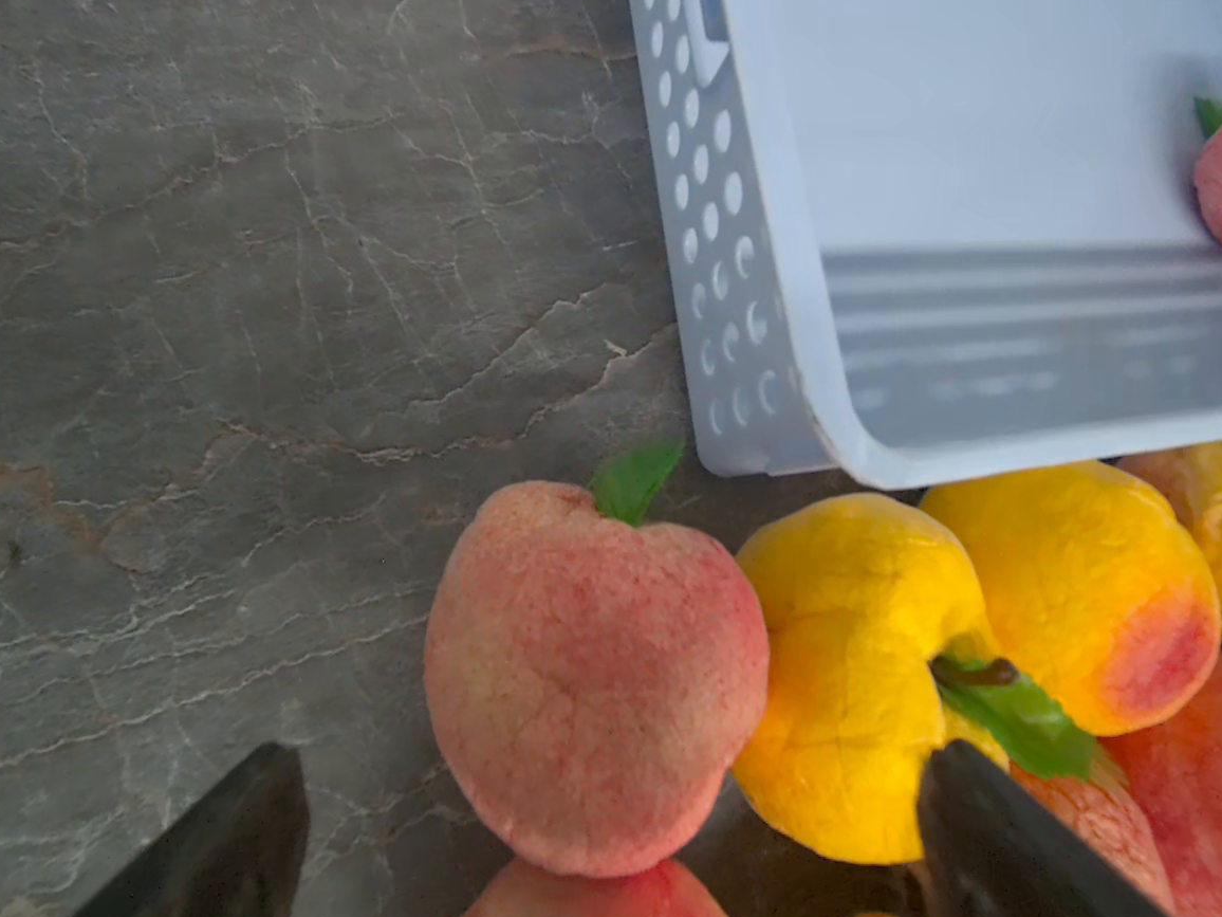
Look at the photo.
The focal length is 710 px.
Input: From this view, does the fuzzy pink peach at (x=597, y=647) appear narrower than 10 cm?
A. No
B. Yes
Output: B. Yes
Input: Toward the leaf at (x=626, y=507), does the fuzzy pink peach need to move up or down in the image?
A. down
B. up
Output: B. up
